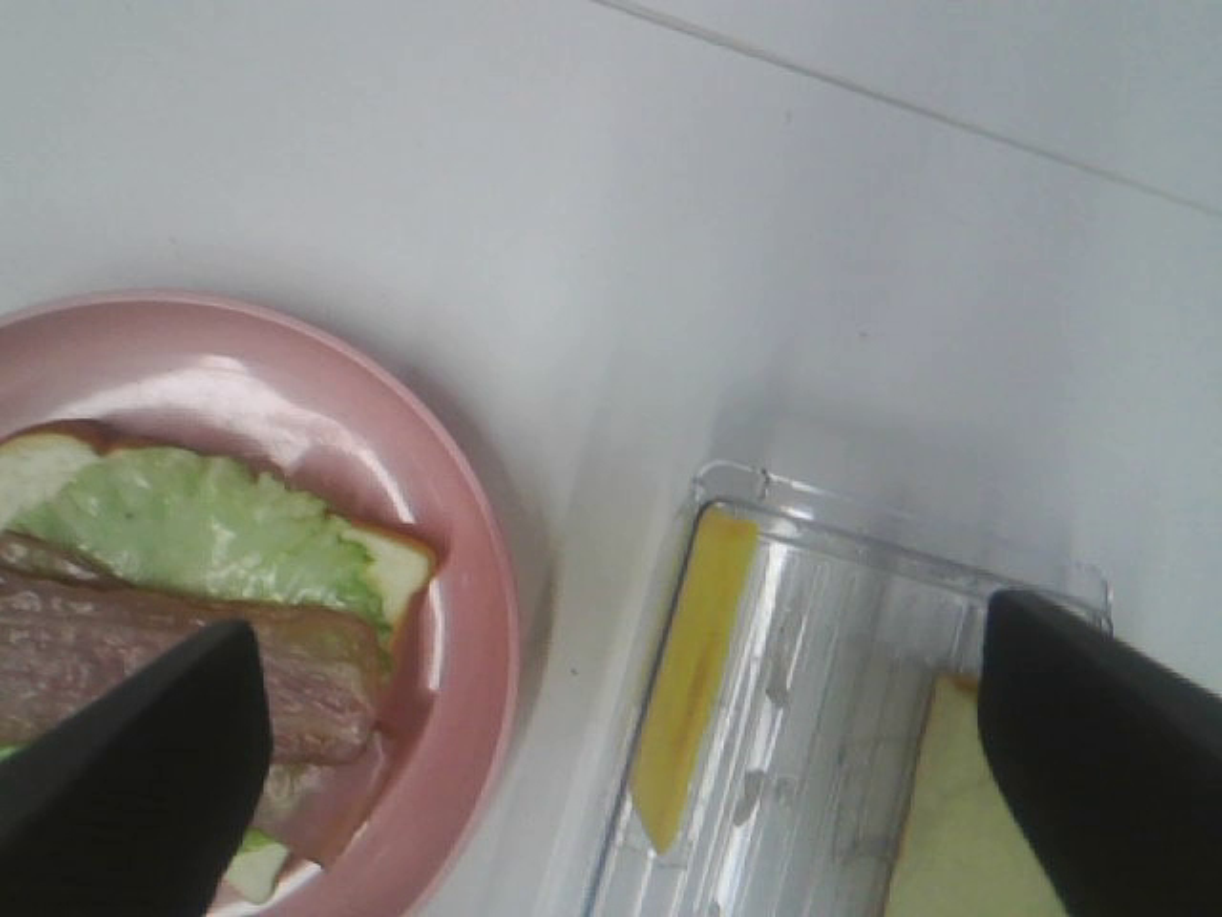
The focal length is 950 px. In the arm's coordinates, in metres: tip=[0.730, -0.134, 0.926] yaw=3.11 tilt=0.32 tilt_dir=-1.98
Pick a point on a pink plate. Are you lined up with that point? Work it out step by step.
Pink plate: pixel (214, 373)
Spot straight below the gripper: (523, 481)
Error right in the image ≈ -0.094 m
Error up in the image ≈ 0.034 m
Image right, in the arm's axes = (cos(yaw), sin(yaw)) = (cos(3.11), sin(3.11)) = (-1.000, 0.032)
Image up, in the arm's axes = (-sin(yaw), cos(yaw)) = (-0.032, -1.000)
Move = error right × image right + error up × image up = -0.094 × (-1.000, 0.032) + 0.034 × (-0.032, -1.000) = (0.093, -0.037) m
New position = tip + move = (0.730, -0.134) + (0.093, -0.037) = (0.823, -0.171) m
Distance to move = √(0.093² + (-0.037)²) = 0.100 m
Lined up (within 0.02 m)? 0.100 ≥ 0.02, so no
